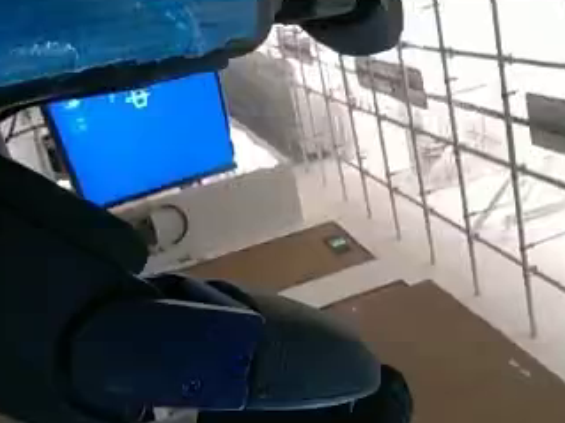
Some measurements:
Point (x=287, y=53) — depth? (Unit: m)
5.41 m.
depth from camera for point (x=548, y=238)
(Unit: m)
3.65 m.
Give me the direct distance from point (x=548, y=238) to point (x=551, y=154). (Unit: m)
0.44 m.
